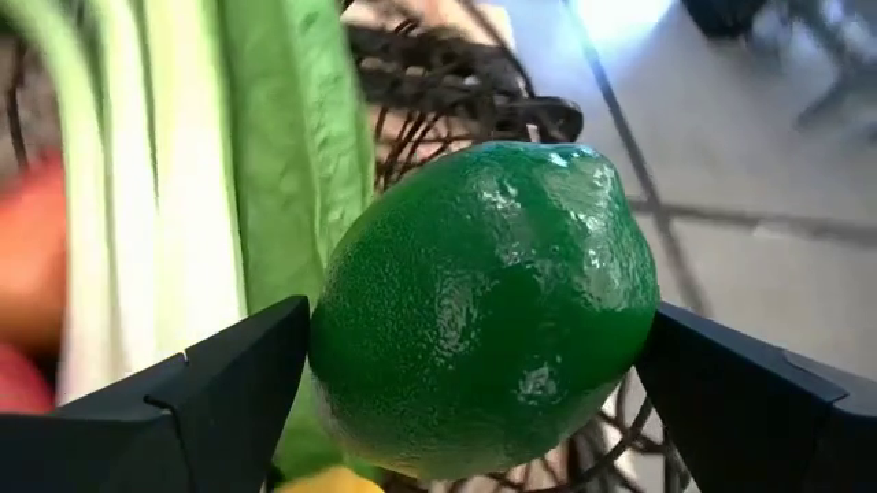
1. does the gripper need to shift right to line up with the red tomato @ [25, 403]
No
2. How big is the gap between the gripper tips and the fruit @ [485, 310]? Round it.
The fruit @ [485, 310] is 0.03 m away.
